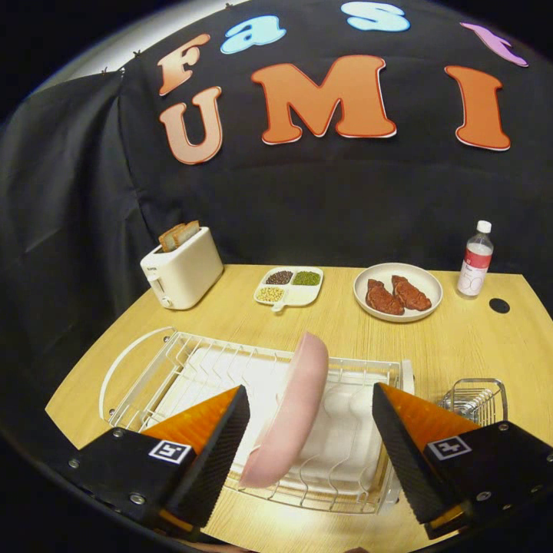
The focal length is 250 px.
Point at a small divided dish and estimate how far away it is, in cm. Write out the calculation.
Pixel: (292, 294)
Edge pixels: (255, 290), (320, 286)
Size in pixels = sqrt((320 - 255)^2 + (290 - 286)^2) = 65 px
Real size: about 16.0 cm
Depth = focal length * real size / size in pixels = 250 * 16.0 / 65 = 61.5 cm
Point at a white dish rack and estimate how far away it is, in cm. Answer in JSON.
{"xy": [333, 455], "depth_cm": 25.2}
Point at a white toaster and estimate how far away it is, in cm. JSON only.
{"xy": [183, 271], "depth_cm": 53.5}
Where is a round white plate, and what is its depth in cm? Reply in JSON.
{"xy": [381, 271], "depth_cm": 60.3}
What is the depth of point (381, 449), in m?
0.248
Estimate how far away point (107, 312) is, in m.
0.805
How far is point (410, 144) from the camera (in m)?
0.473
